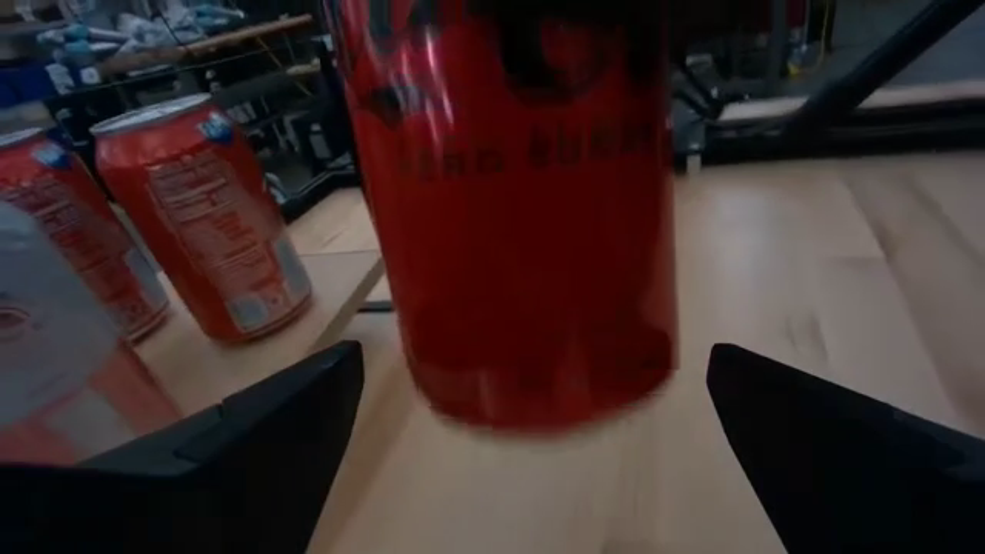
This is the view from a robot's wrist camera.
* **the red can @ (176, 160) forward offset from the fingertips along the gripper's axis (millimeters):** 128
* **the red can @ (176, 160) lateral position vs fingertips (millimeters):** 153 to the left
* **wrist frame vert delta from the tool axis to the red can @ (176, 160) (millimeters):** 31 up
